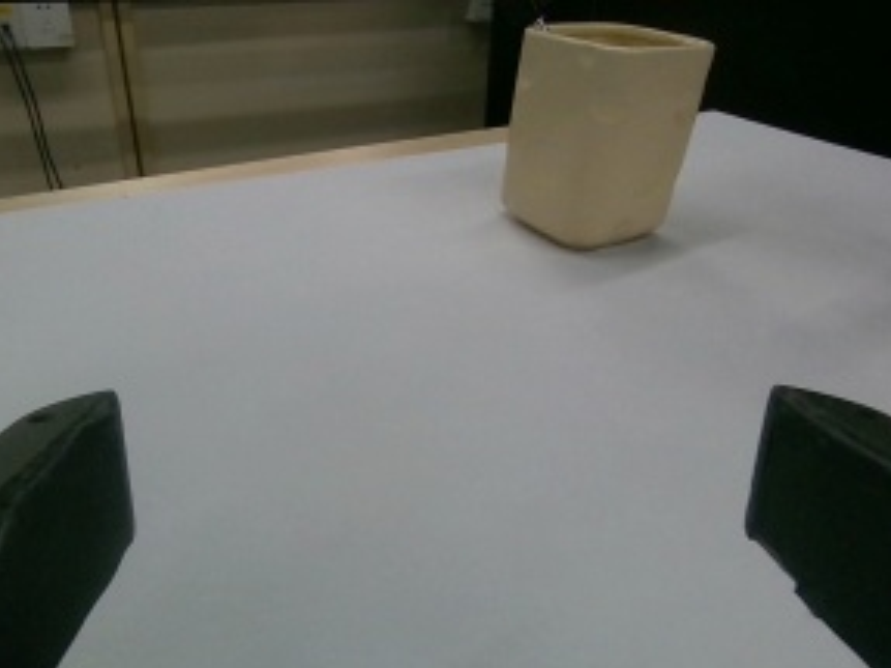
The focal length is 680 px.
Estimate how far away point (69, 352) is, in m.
0.286
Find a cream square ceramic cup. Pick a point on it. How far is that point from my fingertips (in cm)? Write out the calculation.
Where the fingertips would meet: pixel (430, 418), depth ≈ 11.4 cm
Cream square ceramic cup: pixel (613, 79), depth ≈ 33.3 cm
Ahead = object depth - fingertip depth = 33.3 - 11.4 = 21.9 cm
Right of the fingertips ≈ 10.9 cm
Down from the fingertips ≈ -15.3 cm
Distance = √(ahead² + right² + down²) = √(21.9² + 10.9² + (-15.3)²) = 28.9 cm
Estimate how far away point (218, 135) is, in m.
1.531
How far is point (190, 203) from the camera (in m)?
0.428
